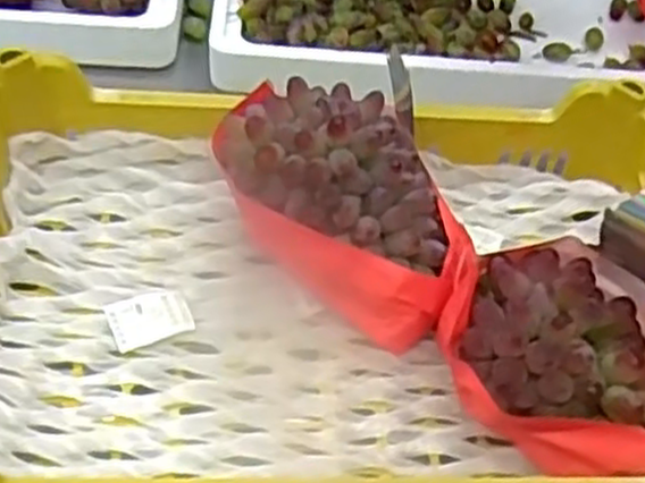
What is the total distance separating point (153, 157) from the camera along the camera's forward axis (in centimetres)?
64.9

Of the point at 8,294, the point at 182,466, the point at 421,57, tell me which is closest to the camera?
the point at 182,466

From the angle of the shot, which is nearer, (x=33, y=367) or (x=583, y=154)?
(x=33, y=367)

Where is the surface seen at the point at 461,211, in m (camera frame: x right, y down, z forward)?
(0.102, -0.022, 0.651)

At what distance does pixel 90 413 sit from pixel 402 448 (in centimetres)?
18.5

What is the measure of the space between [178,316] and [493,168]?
0.848 ft

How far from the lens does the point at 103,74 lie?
30.90 inches

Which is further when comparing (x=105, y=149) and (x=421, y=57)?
(x=421, y=57)

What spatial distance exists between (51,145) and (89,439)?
217mm

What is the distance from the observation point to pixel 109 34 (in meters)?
0.774

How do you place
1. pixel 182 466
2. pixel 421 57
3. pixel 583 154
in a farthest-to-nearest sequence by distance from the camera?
pixel 421 57 → pixel 583 154 → pixel 182 466

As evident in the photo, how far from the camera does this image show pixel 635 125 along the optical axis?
1.981 ft

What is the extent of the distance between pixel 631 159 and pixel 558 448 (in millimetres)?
226

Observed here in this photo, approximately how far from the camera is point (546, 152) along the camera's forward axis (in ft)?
2.162

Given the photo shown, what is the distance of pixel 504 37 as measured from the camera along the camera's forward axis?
0.811 metres

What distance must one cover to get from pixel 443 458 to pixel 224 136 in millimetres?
244

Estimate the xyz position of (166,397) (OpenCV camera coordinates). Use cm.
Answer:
(-9.4, 9.4, 54.5)

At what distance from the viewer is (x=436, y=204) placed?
56.0 cm

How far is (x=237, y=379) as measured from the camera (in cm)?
55.8

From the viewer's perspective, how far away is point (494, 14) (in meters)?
0.825

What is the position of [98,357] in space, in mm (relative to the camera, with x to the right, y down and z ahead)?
(-138, 72, 558)

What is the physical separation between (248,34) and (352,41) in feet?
0.296
